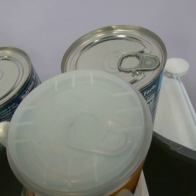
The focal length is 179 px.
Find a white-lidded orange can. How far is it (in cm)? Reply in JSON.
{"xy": [80, 134], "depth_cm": 7.9}
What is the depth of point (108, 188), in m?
0.067
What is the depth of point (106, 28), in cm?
17.0
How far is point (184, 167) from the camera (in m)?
0.074
